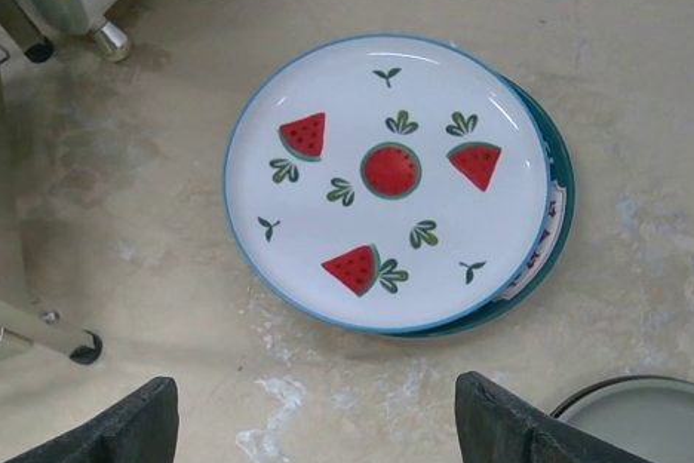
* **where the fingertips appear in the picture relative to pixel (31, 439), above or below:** above
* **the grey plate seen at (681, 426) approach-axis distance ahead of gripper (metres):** 0.074
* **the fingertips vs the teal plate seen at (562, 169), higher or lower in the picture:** lower
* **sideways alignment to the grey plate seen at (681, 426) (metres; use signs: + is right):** 0.205
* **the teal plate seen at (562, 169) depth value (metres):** 0.363
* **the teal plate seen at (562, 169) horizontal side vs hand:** right
